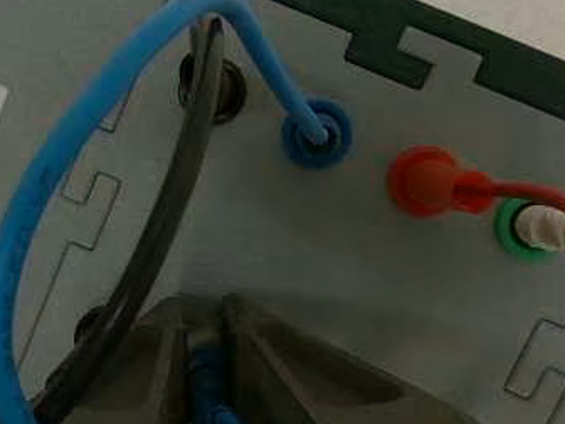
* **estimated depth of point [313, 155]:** 14.7cm
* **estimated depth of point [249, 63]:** 14.6cm
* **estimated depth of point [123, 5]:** 14.3cm
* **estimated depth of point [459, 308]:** 15.3cm
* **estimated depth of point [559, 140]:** 15.0cm
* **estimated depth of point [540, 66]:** 14.9cm
